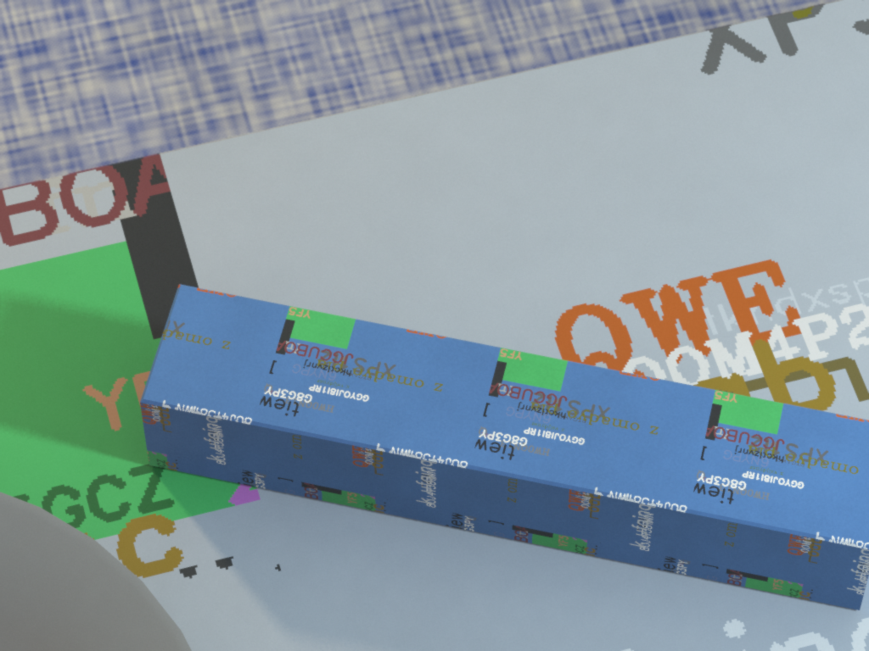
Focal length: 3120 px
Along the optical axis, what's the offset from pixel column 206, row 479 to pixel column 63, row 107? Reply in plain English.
Pixel column 63, row 107 sits deeper in the scene than pixel column 206, row 479, by 915 mm.
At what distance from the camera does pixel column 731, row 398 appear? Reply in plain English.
Looking through the camera, pixel column 731, row 398 is about 864 mm away.
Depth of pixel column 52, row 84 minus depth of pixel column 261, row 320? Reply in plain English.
Subtracting the depth of pixel column 261, row 320 from that of pixel column 52, row 84 gives 938 mm.
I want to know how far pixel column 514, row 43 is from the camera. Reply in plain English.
The depth of pixel column 514, row 43 is 1832 mm.
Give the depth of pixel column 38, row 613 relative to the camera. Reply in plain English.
The image puts pixel column 38, row 613 at a depth of 854 mm.
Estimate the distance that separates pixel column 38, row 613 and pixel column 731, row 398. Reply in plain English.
Pixel column 731, row 398 lies at a distance from pixel column 38, row 613 of about 200 mm.
